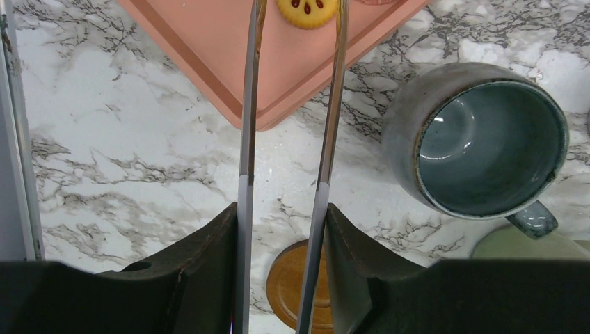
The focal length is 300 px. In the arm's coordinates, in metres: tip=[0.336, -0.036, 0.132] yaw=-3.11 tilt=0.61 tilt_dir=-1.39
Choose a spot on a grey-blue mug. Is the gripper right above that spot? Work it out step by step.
Grey-blue mug: at (476, 133)
Going straight down, the gripper lands at: (302, 156)
Gap right in the image ≈ 0.136 m
Gap up in the image ≈ 0.024 m
Image right, in the arm's axes = (cos(yaw), sin(yaw)) = (cos(-3.11), sin(-3.11)) = (-1.000, -0.032)
Image up, in the arm's axes = (-sin(yaw), cos(yaw)) = (0.032, -1.000)
Move = gap right × image right + gap up × image up = 0.136 × (-1.000, -0.032) + 0.024 × (0.032, -1.000) = (-0.135, -0.028) m
Target = tip + move = (0.336, -0.036) + (-0.135, -0.028) = (0.201, -0.064) m
Length of the move = √((-0.135)² + (-0.028)²) = 0.138 m
Lined up (within 0.02 m)? 0.138 ≥ 0.02, so no
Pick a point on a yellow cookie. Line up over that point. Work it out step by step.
Yellow cookie: at (308, 14)
Going straight down, the gripper lands at: (302, 156)
Gap right in the image ≈ 0.006 m
Gap up in the image ≈ 0.106 m
Image right, in the arm's axes = (cos(yaw), sin(yaw)) = (cos(-3.11), sin(-3.11)) = (-1.000, -0.032)
Image up, in the arm's axes = (-sin(yaw), cos(yaw)) = (0.032, -1.000)
Move = gap right × image right + gap up × image up = 0.006 × (-1.000, -0.032) + 0.106 × (0.032, -1.000) = (-0.003, -0.106) m
Target = tip + move = (0.336, -0.036) + (-0.003, -0.106) = (0.333, -0.142) m
Length of the move = √((-0.003)² + (-0.106)²) = 0.106 m
Lined up to begin with (within 0.02 m)? 0.106 ≥ 0.02, so no
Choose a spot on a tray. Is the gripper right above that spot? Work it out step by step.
Tray: at (197, 28)
Going straight down, the gripper lands at: (302, 156)
Gap right in the image ≈ -0.077 m
Gap up in the image ≈ 0.100 m
Image right, in the arm's axes = (cos(yaw), sin(yaw)) = (cos(-3.11), sin(-3.11)) = (-1.000, -0.032)
Image up, in the arm's axes = (-sin(yaw), cos(yaw)) = (0.032, -1.000)
Move = gap right × image right + gap up × image up = -0.077 × (-1.000, -0.032) + 0.100 × (0.032, -1.000) = (0.080, -0.098) m
Target = tip + move = (0.336, -0.036) + (0.080, -0.098) = (0.416, -0.134) m
Length of the move = √(0.080² + (-0.098)²) = 0.127 m
Lined up (within 0.02 m)? 0.127 ≥ 0.02, so no
